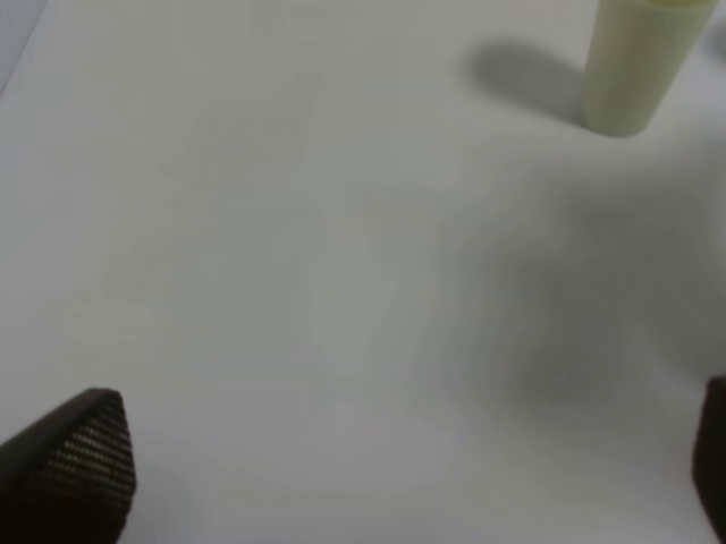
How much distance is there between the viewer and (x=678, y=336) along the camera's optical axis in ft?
1.201

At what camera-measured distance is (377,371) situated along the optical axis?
0.356 meters

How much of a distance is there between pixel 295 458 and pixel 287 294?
97mm

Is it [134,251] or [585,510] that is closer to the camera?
[585,510]

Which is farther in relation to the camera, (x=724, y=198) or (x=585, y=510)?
(x=724, y=198)

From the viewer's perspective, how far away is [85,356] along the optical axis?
0.364 meters

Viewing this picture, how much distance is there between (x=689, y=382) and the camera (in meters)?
0.349

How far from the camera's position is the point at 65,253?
409 mm

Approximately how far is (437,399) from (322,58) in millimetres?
296

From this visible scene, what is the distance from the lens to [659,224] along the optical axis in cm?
41.5

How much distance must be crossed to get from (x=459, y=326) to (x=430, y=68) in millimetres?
229

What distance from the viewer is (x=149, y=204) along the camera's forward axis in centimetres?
43.3

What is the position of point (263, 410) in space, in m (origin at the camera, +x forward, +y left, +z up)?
(0.343, 0.049, -0.071)

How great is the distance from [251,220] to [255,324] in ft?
0.255

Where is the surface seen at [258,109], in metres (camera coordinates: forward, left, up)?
(0.490, 0.073, 0.113)

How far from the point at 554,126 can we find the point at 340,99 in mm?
150

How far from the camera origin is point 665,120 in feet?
1.539

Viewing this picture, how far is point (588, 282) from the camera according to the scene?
0.389 meters

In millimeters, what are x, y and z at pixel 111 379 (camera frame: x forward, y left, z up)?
(356, 128, -57)

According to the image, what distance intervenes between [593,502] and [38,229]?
1.127 feet

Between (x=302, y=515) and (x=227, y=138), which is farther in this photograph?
(x=227, y=138)
